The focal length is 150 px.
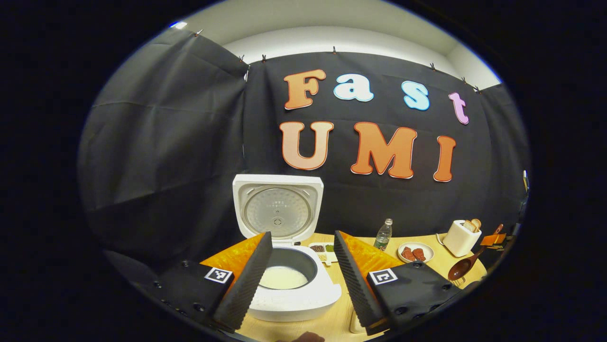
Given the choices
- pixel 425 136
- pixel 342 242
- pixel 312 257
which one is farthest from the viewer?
pixel 425 136

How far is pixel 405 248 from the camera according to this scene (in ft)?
1.768

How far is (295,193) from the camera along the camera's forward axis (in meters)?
0.394

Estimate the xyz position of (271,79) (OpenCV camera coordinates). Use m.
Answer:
(-0.227, -0.757, 0.875)

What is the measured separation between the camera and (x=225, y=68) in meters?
0.679

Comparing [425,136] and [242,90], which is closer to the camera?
[425,136]

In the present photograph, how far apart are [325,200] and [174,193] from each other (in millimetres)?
801

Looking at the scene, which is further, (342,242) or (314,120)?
(314,120)

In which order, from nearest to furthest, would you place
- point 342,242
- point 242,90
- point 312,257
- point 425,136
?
point 342,242 → point 312,257 → point 425,136 → point 242,90

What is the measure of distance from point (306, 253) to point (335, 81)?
989mm

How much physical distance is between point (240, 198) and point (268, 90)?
0.923 m

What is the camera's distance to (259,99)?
92.5 centimetres

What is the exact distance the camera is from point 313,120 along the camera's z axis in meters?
0.831

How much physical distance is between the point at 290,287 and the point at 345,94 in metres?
1.037

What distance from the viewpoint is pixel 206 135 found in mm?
674

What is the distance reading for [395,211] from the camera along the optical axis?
691 mm

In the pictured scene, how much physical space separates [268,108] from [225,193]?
69.6 cm

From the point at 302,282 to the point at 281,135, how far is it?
907 millimetres

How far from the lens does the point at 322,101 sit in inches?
31.42

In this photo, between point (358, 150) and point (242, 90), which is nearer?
point (358, 150)

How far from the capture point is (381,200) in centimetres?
72.1

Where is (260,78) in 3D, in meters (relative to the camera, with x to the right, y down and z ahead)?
(-0.323, -0.800, 0.895)

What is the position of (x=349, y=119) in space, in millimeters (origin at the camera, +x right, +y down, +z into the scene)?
(255, -327, 758)
